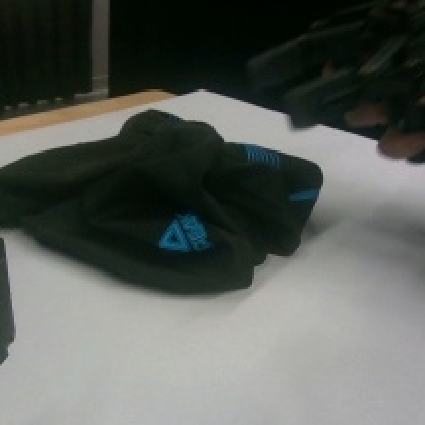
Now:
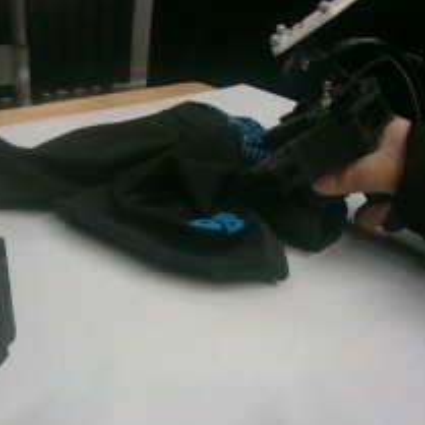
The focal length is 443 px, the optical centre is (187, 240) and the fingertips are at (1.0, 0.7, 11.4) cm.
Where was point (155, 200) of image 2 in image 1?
[123, 214]
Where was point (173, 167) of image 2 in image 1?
[140, 178]
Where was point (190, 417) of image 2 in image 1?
[177, 422]
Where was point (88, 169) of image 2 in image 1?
[53, 184]
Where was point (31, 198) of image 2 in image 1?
out of view
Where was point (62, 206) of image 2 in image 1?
[29, 224]
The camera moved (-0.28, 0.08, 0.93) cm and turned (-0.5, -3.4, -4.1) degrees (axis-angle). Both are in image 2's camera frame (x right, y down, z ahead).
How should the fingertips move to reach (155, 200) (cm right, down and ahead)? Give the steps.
Same point in image 1: (123, 214)
Lens distortion: small
Corrected for the turn = (123, 214) rotated by (0.5, 3.4, 4.1) degrees = (152, 207)
Disparity in y = 207 − 200 = 7 px, too small to triangulate
Depth by eye ≈ 32.5 cm
Right of the camera = (x − centre x) × depth ÷ focal length = (155 − 187) × 32.5 ÷ 443 = -2.3 cm
Down from the camera = (y − centre y) × depth ÷ focal length = (200 − 240) × 32.5 ÷ 443 = -2.9 cm
Offset = (right, down, depth) − fingertips = (-2.3, -2.9, 32.5) − (1.0, 0.7, 11.4) = (-3.3, -3.6, 21.1) cm
Between the fingers? no
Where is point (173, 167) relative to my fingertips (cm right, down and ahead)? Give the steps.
Same point in image 1: (140, 178)
Lens distortion: small
Corrected for the turn = (140, 178) rotated by (0.5, 3.4, 4.1) degrees = (171, 172)
Disparity in y = 172 − 167 = 5 px, too small to triangulate
Depth by eye ≈ 32.1 cm
Right of the camera = (x − centre x) × depth ÷ focal length = (173 − 187) × 32.1 ÷ 443 = -1.0 cm
Down from the camera = (y − centre y) × depth ÷ focal length = (167 − 240) × 32.1 ÷ 443 = -5.3 cm
Offset = (right, down, depth) − fingertips = (-1.0, -5.3, 32.1) − (1.0, 0.7, 11.4) = (-2.0, -6.0, 20.7) cm
Between the fingers? no
